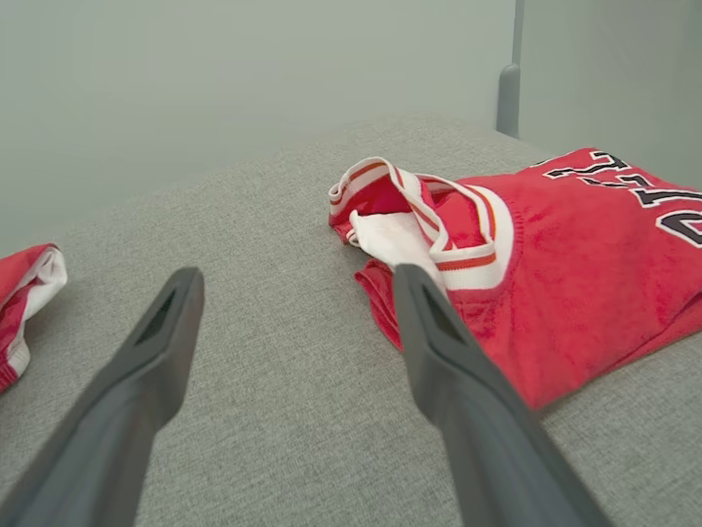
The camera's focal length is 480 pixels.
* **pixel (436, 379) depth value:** 9 centimetres
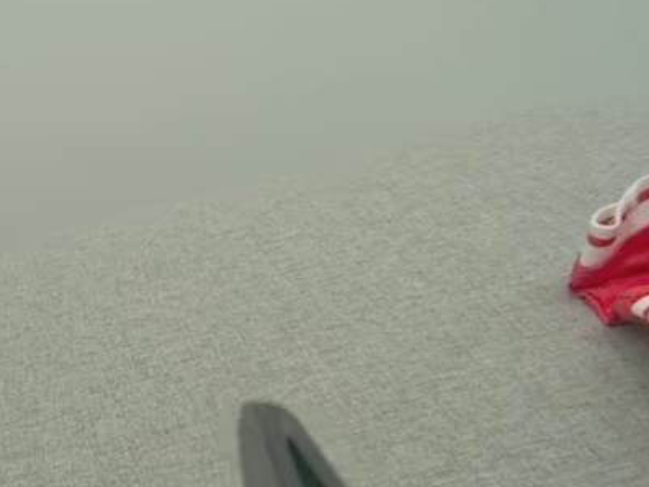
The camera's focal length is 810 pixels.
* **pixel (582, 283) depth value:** 32 centimetres
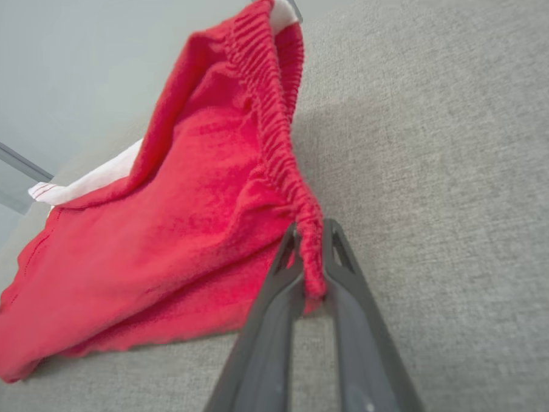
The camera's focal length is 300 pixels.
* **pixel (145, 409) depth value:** 13 centimetres
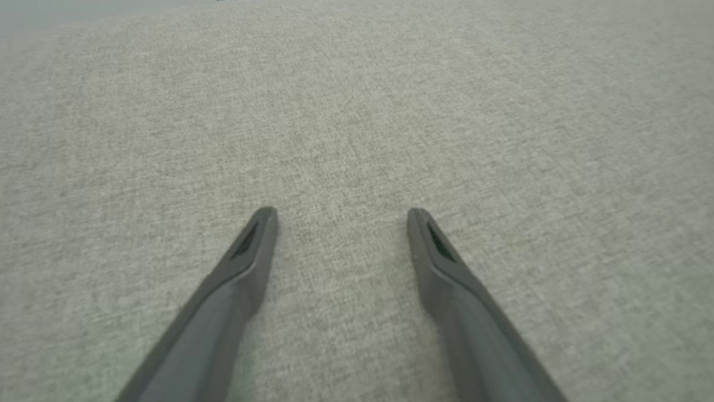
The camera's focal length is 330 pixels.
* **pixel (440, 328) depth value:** 8 centimetres
